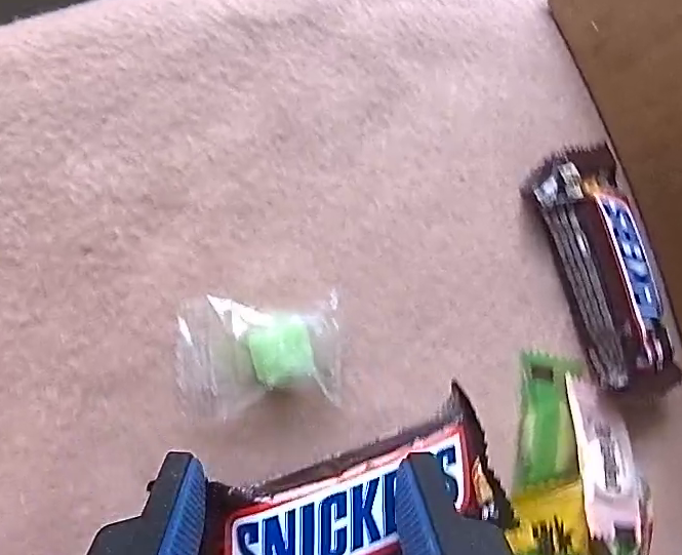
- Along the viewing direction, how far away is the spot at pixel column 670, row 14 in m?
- 0.165 m
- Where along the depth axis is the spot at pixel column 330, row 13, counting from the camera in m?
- 0.165 m
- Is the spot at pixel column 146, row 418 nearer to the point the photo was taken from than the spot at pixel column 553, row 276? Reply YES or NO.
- YES
